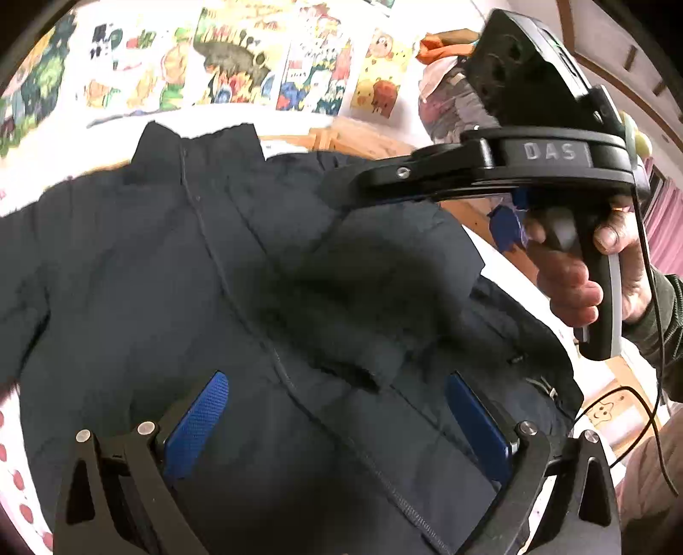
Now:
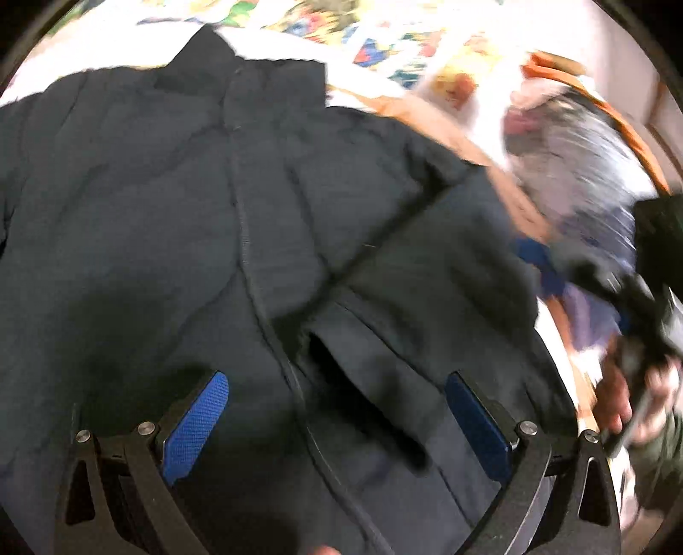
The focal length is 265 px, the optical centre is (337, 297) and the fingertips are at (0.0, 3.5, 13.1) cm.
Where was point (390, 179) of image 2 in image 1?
[325, 202]
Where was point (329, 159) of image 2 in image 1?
[273, 203]
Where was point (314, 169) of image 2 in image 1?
[263, 215]
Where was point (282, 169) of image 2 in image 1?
[239, 222]
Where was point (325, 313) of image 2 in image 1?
[292, 305]
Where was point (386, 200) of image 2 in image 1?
[322, 218]
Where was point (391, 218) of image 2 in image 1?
[326, 229]
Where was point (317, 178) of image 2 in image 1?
[266, 220]
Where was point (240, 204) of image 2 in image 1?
[216, 256]
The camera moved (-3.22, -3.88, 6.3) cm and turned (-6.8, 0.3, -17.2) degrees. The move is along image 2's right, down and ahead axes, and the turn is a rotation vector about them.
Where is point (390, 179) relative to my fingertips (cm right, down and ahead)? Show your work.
In image 1: (325, 202)
Lens distortion: too large to triangulate
Depth: about 29.0 cm
Right of the camera: about 6.4 cm
Down from the camera: about -14.1 cm
From the fingertips = (right, down, depth) - fingertips = (6.4, -14.1, 29.0) - (0.0, 3.5, 13.1) = (6.4, -17.6, 15.9) cm
Is that point where the fingertips would close? no
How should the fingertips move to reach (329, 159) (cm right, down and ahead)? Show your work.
In image 1: (273, 203)
Lens distortion: too large to triangulate
Depth: about 24.9 cm
Right of the camera: about -0.8 cm
Down from the camera: about -14.4 cm
From the fingertips = (right, down, depth) - fingertips = (-0.8, -14.4, 24.9) - (0.0, 3.5, 13.1) = (-0.8, -17.9, 11.8) cm
Is that point where the fingertips would close? no
